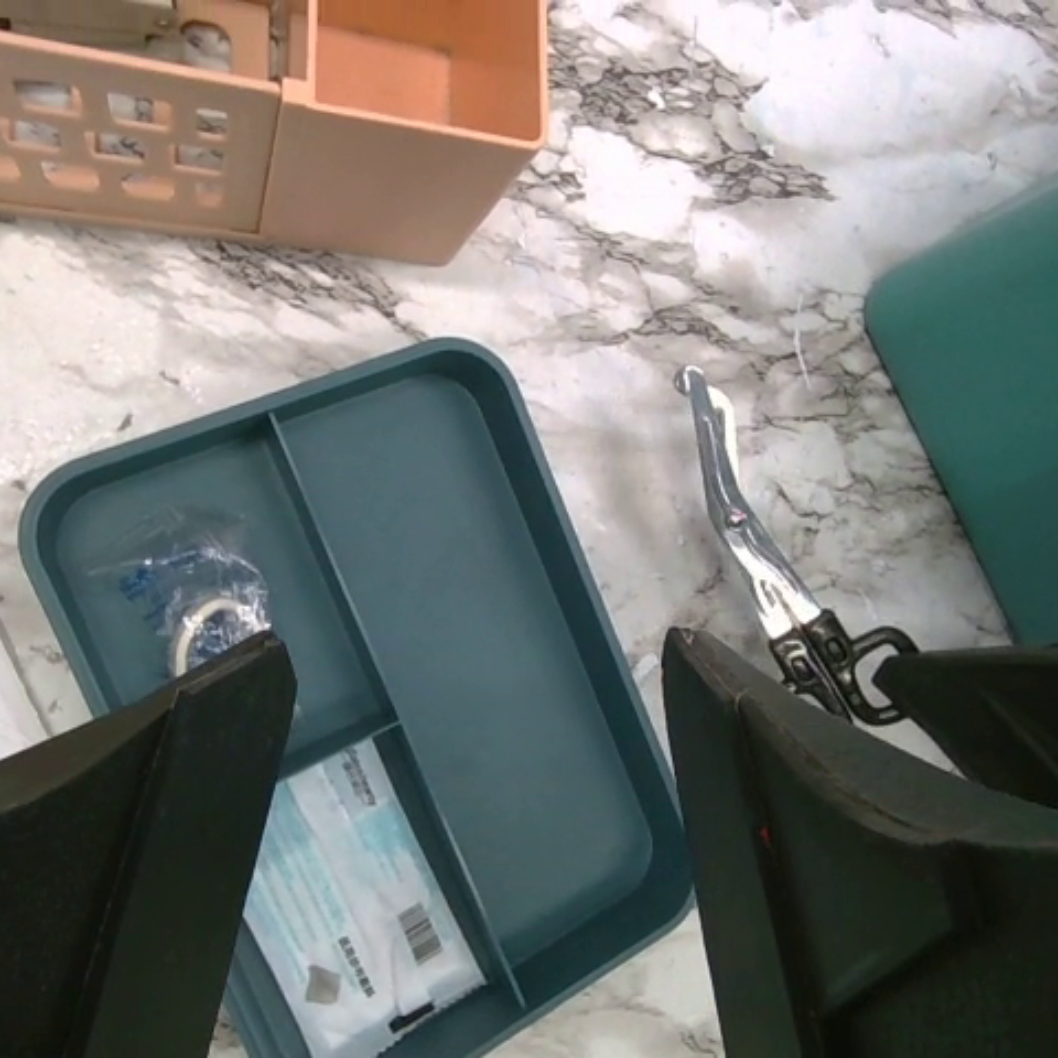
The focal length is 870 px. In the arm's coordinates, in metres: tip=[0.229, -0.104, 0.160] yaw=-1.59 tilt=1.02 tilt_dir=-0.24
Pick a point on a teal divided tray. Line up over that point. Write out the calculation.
Teal divided tray: at (437, 611)
Going straight down, the gripper lands at: (342, 640)
Offset right in the picture ≈ 0.033 m
Offset up in the picture ≈ 0.010 m
Picture right, in the arm's axes = (cos(yaw), sin(yaw)) = (cos(-1.59), sin(-1.59)) = (-0.019, -1.000)
Picture up, in the arm's axes = (-sin(yaw), cos(yaw)) = (1.000, -0.019)
Move = offset right × picture right + offset up × picture up = 0.033 × (-0.019, -1.000) + 0.010 × (1.000, -0.019) = (0.009, -0.033) m
Goal = tip + move = (0.229, -0.104) + (0.009, -0.033) = (0.238, -0.137) m
Distance to move = √(0.009² + (-0.033)²) = 0.034 m
Lined up before moving (within 0.02 m)? 0.034 ≥ 0.02, so no
